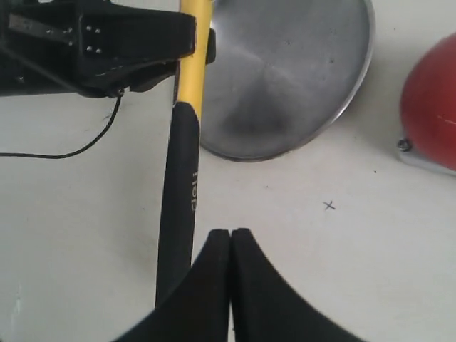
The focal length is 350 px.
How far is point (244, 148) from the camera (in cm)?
31.9
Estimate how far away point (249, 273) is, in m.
0.087
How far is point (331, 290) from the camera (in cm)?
25.8
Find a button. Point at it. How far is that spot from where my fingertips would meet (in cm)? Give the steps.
Where the fingertips would meet: pixel (231, 256), depth ≈ 12.0 cm
Button: pixel (431, 107), depth ≈ 19.8 cm
Ahead = object depth − fingertip depth = 19.8 − 12.0 = 7.8 cm
Right of the fingertips ≈ 11.3 cm
Down from the fingertips ≈ -6.2 cm
Straight-line distance = √(ahead² + right² + down²) = √(7.8² + 11.3² + (-6.2)²) = 15.1 cm
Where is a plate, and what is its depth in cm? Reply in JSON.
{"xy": [299, 64], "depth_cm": 31.7}
